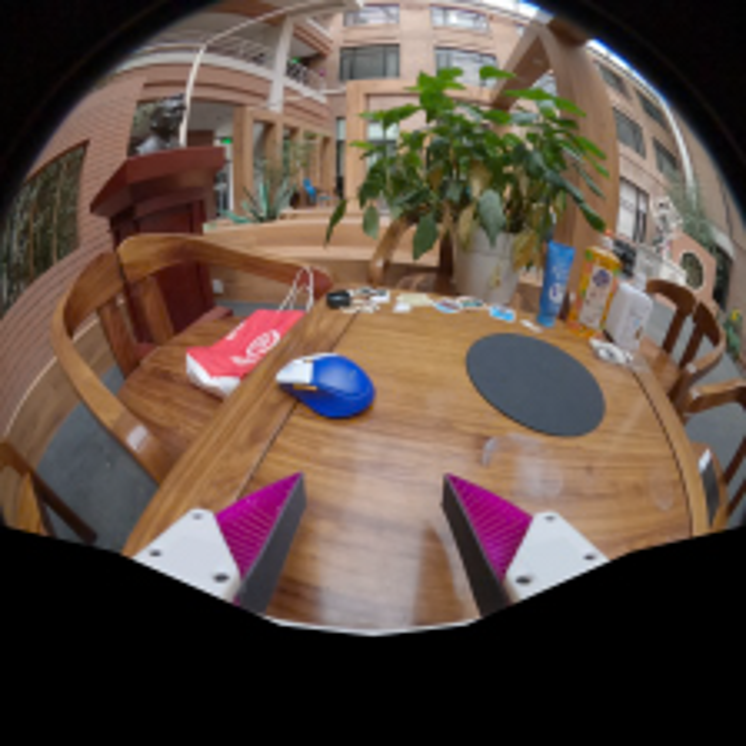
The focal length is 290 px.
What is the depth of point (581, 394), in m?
0.314
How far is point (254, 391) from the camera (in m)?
0.310
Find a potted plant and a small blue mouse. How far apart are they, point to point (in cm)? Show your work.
Potted plant: pixel (494, 181), depth ≈ 74.5 cm
Small blue mouse: pixel (331, 384), depth ≈ 27.2 cm
Gap across the image ≈ 77.7 cm
Depth gap = 74.5 - 27.2 = 47.3 cm
Straight-line distance = √(gap across the image² + depth gap²) = √(77.7² + 47.3²) = 91.0 cm
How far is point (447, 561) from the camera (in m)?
0.170
